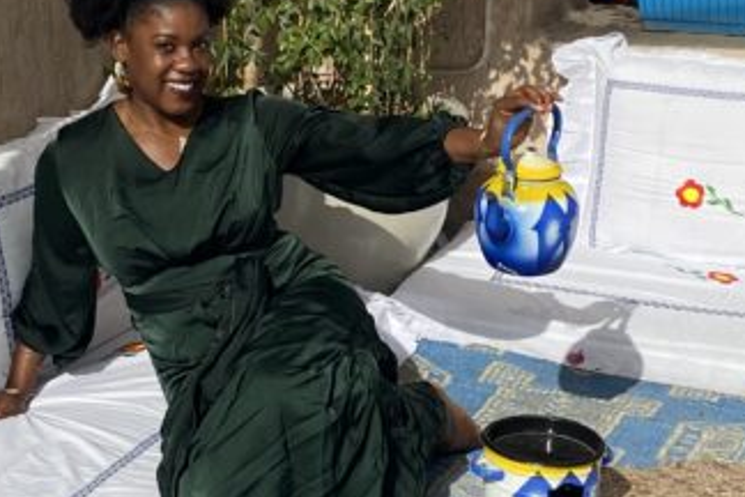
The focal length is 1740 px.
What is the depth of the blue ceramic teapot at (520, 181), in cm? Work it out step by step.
Edge pixels: (515, 114), (540, 278)
True size ≈ 32.5 cm
Size in the image = √((540 − 515)² + (278 − 114)²) = 166 px
Depth = focal length × true size ÷ size in the image = 1740 × 32.5 ÷ 166 = 340.7 cm
